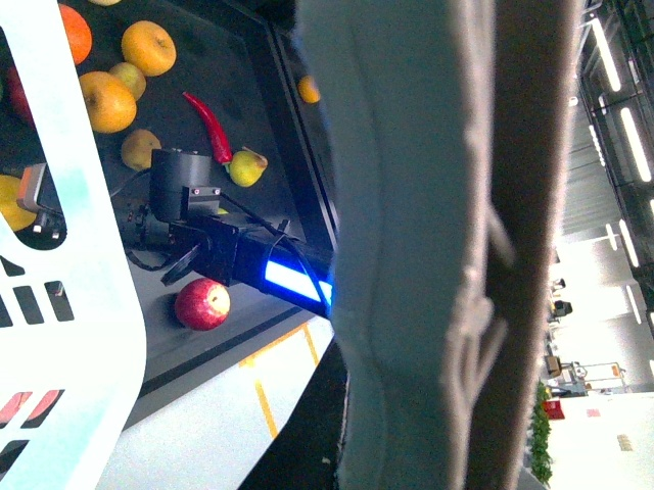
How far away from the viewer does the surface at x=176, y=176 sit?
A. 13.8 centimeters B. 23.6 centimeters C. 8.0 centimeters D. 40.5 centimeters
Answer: D. 40.5 centimeters
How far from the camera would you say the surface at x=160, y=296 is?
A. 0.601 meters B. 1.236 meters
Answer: A. 0.601 meters
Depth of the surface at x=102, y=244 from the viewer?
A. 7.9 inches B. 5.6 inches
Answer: A. 7.9 inches
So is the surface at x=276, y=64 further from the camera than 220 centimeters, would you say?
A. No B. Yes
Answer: A. No
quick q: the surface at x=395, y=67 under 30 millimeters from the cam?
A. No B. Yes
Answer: A. No
